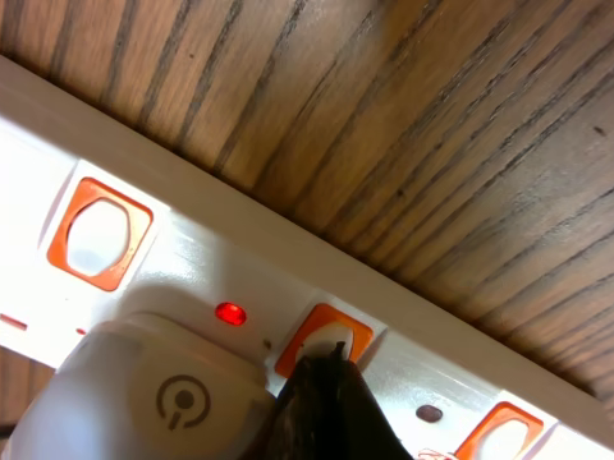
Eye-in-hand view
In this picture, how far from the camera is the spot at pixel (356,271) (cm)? Its depth is about 10.1 centimetres.
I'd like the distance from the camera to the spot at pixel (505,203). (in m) Maybe 0.090 metres.
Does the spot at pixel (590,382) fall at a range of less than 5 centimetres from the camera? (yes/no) No.
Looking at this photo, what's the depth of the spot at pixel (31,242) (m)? Looks like 0.087 metres.
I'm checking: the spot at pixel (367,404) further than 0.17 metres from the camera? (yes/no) No.
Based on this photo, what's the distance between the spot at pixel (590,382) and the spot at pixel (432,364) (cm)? I get 6.2 centimetres.
